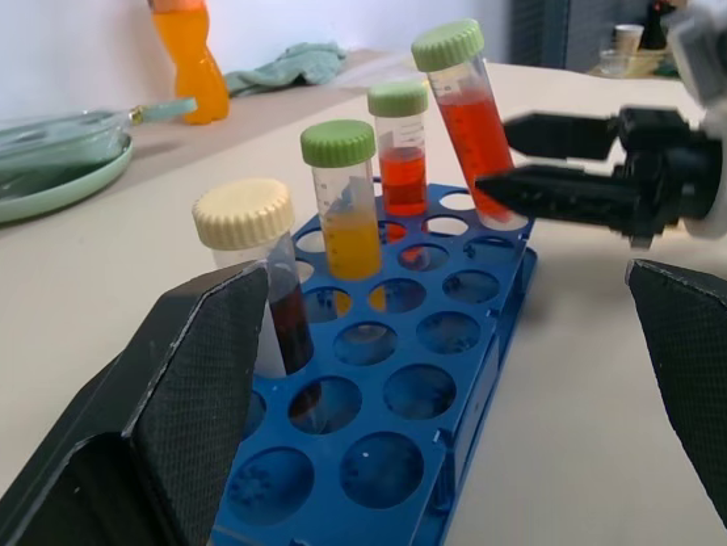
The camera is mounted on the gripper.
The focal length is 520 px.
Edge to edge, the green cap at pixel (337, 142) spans 3.3 centimetres.
